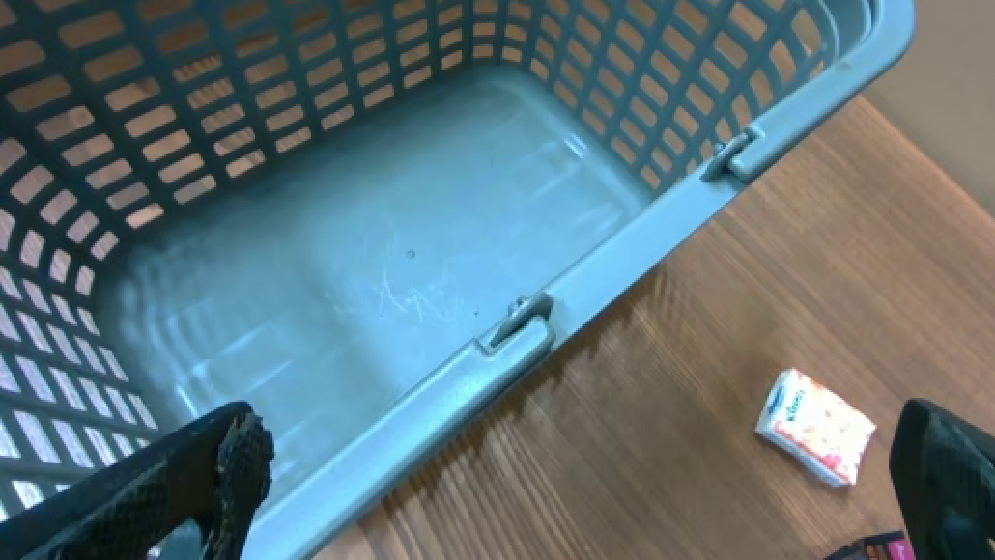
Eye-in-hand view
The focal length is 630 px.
Within 0.051 metres, is the end effector aimed at the blue-grey plastic basket @ (619, 252)?
=> Yes.
